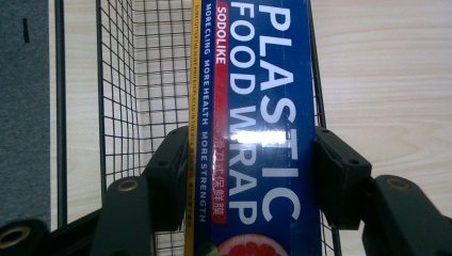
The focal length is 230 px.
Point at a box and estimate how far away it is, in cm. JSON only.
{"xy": [253, 213], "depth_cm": 7.0}
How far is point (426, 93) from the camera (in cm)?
24.5
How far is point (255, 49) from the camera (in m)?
0.082
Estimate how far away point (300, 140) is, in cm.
7.7
